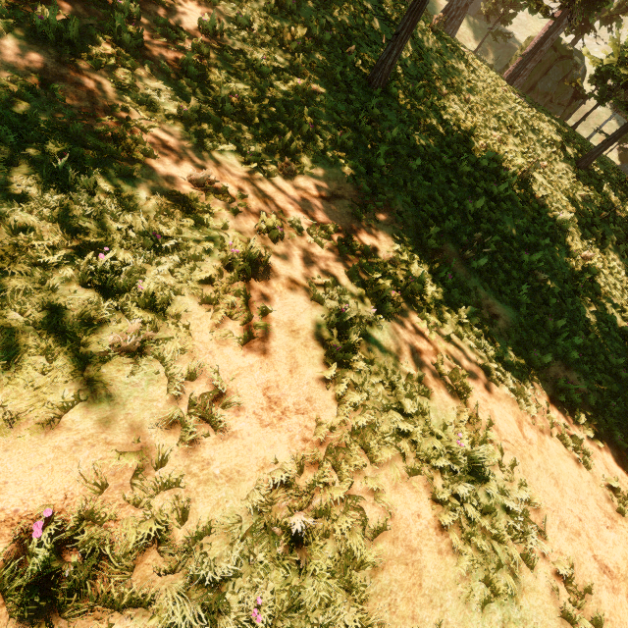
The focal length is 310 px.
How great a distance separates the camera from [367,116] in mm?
9258

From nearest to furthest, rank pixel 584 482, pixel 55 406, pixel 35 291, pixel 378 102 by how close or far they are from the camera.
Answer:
pixel 55 406 < pixel 35 291 < pixel 584 482 < pixel 378 102

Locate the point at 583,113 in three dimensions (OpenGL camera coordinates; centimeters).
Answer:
(2598, 1935, -3028)

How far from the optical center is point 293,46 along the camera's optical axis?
928cm

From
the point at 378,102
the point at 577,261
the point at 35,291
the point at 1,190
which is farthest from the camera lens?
the point at 577,261

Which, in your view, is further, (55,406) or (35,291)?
(35,291)

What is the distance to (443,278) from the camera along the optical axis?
290 inches

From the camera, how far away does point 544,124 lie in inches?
577

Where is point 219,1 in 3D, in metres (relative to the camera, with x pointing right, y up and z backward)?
(-2.74, 9.05, -9.09)

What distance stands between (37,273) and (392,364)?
180 inches

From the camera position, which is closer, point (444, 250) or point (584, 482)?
point (584, 482)

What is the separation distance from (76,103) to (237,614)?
7.31 m

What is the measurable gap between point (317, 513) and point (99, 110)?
7007mm

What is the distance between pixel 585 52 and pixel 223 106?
51.2 ft

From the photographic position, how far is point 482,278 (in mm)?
8453

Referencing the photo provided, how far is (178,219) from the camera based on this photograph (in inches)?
185

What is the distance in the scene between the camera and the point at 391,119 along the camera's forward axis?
9930 millimetres

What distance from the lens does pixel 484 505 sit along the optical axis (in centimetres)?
418

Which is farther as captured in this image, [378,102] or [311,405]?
[378,102]

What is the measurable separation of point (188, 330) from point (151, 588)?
7.70 ft

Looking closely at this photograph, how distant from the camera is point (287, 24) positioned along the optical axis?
390 inches

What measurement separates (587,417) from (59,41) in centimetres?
1298

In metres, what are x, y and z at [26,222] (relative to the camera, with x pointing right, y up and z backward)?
(-3.37, 1.08, -3.69)
